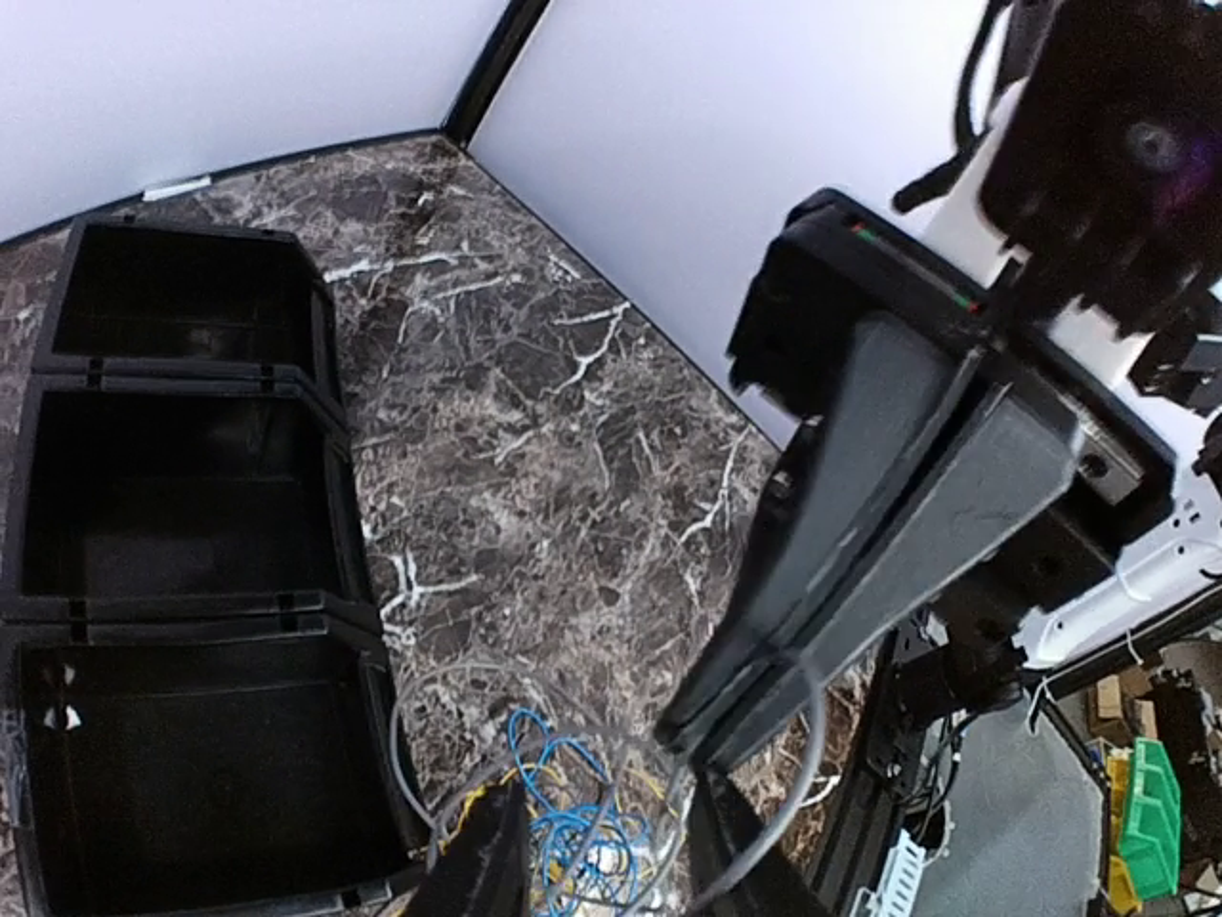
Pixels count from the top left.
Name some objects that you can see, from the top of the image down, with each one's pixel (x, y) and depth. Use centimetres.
- black plastic bin: [140, 298]; 33.6 cm
- black plastic bin: [128, 488]; 29.8 cm
- cardboard box: [1108, 703]; 178.0 cm
- black plastic bin: [165, 768]; 23.8 cm

